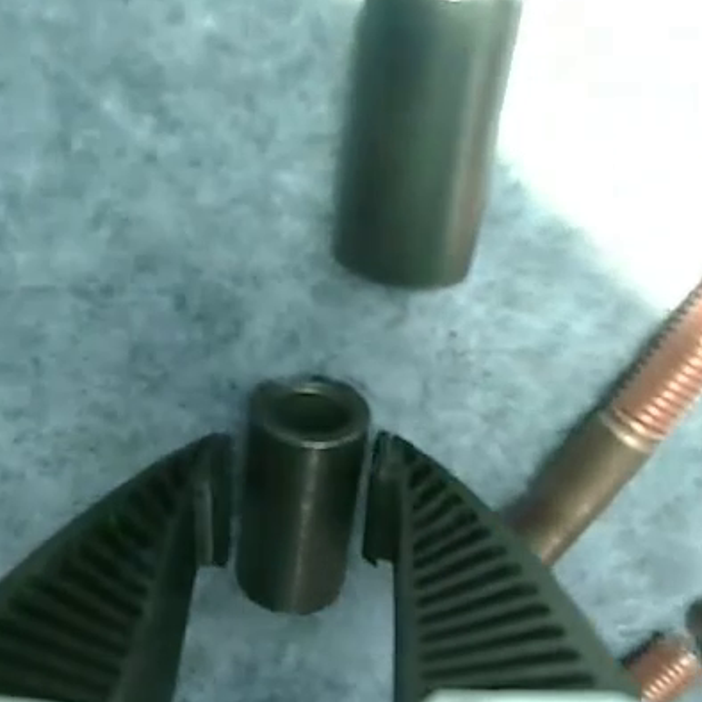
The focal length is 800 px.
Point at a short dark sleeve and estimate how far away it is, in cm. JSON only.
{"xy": [305, 512], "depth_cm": 11.3}
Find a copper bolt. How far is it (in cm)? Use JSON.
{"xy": [645, 421], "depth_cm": 11.5}
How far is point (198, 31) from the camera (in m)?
0.098
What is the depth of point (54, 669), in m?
0.081
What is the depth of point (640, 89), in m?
0.100
